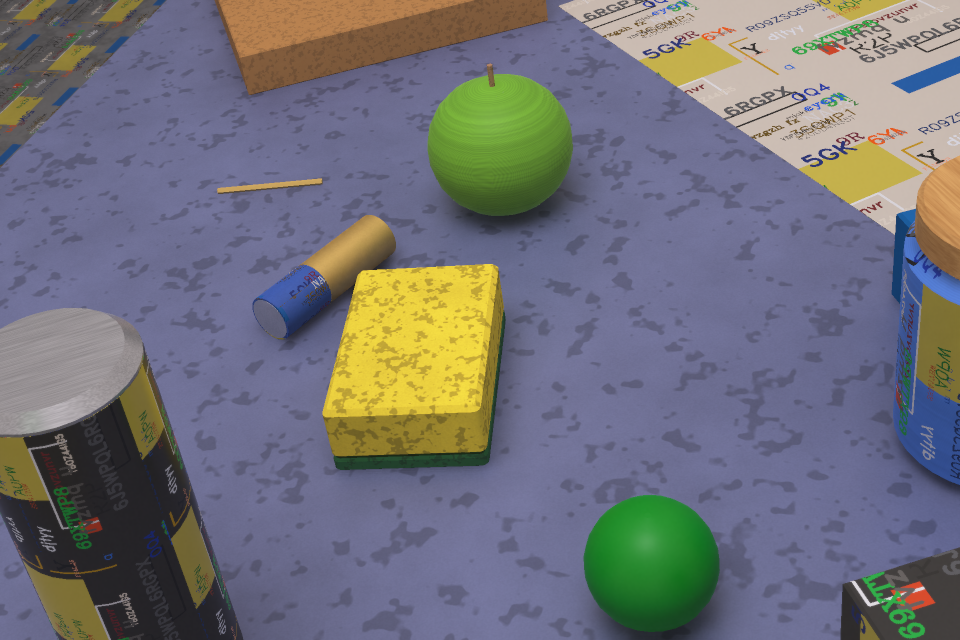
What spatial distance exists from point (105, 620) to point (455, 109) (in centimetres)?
29.7

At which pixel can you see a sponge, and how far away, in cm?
(417,369), 53.8 cm

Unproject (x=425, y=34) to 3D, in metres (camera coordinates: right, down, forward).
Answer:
(-0.030, -0.158, 0.800)

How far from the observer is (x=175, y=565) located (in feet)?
1.387

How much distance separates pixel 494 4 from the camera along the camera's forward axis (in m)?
0.802

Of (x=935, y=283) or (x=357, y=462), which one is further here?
(x=357, y=462)

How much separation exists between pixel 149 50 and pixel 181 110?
0.279 ft

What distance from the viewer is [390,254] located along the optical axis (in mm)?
644

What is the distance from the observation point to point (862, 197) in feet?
2.104

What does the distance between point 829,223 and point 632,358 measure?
0.122m

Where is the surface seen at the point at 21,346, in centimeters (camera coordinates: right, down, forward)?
(-12.7, 0.7, 40.0)

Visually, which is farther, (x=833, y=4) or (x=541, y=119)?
(x=833, y=4)

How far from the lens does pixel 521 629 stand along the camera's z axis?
0.471 meters

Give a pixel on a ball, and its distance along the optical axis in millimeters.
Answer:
(651, 563), 437 millimeters

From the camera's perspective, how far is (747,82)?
734 mm

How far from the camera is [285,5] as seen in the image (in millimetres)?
820

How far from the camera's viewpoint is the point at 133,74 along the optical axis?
32.65 inches

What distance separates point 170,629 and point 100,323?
3.78 inches

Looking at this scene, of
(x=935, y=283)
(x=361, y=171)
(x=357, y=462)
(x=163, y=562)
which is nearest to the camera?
(x=163, y=562)
